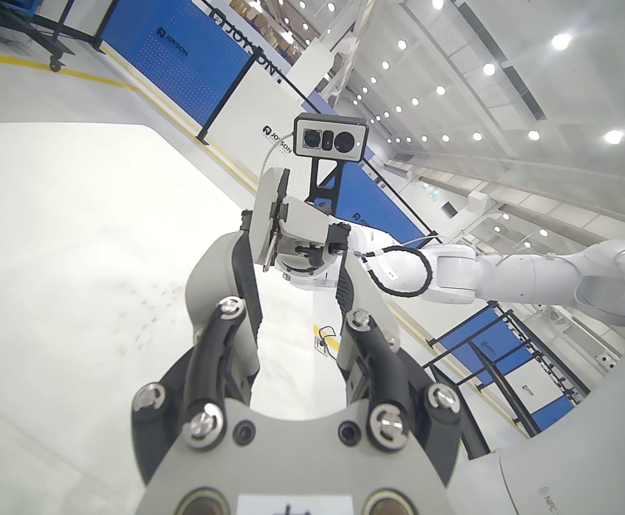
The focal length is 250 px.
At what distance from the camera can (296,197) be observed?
123.02 inches

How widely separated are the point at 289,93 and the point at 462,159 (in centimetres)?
508.1

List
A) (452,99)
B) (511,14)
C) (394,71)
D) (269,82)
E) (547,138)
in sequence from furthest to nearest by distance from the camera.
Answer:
(394,71), (452,99), (547,138), (511,14), (269,82)

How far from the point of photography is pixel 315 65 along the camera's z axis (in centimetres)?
475.0

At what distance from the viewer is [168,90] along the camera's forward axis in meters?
2.65

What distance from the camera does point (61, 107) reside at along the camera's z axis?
4.781 feet

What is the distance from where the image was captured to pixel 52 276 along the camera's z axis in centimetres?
22.4

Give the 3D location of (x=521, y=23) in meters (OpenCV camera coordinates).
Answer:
(2.572, -2.871, 2.821)

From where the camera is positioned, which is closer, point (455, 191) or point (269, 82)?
point (269, 82)

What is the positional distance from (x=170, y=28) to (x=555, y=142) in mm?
5555

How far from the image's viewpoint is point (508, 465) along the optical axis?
325 millimetres

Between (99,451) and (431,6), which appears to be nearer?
(99,451)

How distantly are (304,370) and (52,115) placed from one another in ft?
6.95

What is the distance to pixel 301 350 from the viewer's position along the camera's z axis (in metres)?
0.48

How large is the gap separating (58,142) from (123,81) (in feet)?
10.22

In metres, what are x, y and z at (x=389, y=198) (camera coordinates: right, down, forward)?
(0.909, -0.696, 3.025)

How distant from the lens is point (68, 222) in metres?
0.27

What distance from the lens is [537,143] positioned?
4.16 metres

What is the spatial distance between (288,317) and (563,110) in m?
5.04

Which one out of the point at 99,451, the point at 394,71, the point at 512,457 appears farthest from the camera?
the point at 394,71

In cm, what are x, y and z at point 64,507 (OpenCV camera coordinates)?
(-16.5, 16.8, 13.6)

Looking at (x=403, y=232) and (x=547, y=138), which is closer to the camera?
(x=403, y=232)

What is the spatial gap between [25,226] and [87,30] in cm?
380.2
